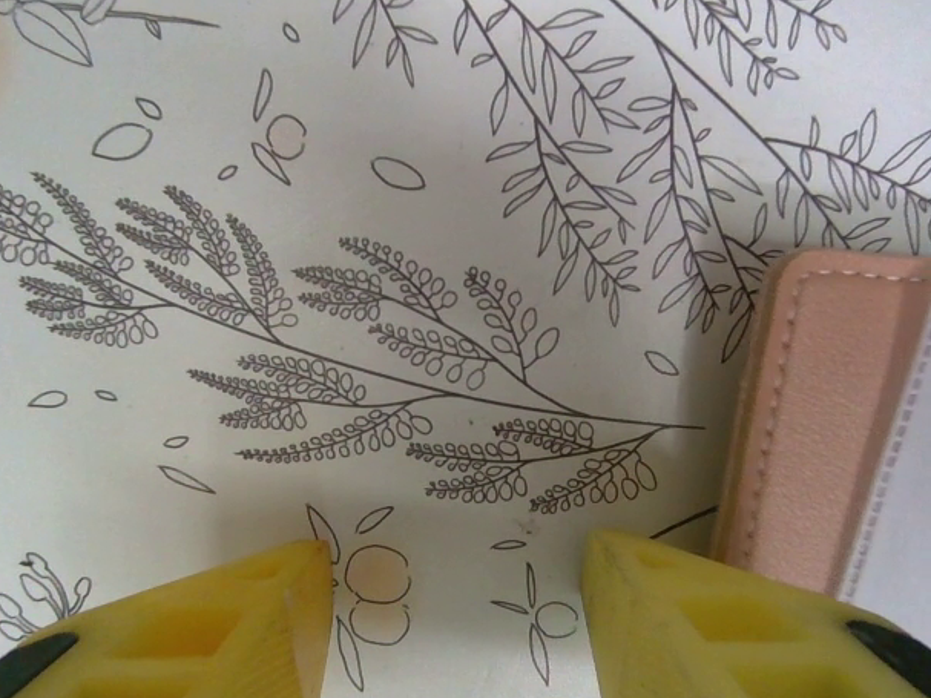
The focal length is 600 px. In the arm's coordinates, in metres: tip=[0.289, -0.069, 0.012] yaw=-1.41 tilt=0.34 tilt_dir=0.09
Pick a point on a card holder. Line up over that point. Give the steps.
Card holder: pixel (839, 313)
Where the gripper would land: (459, 563)
Offset right in the image ≈ 0.051 m
Offset up in the image ≈ 0.038 m
Image right, in the arm's axes = (cos(yaw), sin(yaw)) = (cos(-1.41), sin(-1.41)) = (0.160, -0.987)
Image up, in the arm's axes = (-sin(yaw), cos(yaw)) = (0.987, 0.160)
Move = offset right × image right + offset up × image up = 0.051 × (0.160, -0.987) + 0.038 × (0.987, 0.160) = (0.046, -0.044) m
Goal = tip + move = (0.289, -0.069) + (0.046, -0.044) = (0.335, -0.113) m
Distance to move = √(0.046² + (-0.044)²) = 0.064 m
Lined up before moving (within 0.02 m)? 0.064 ≥ 0.02, so no
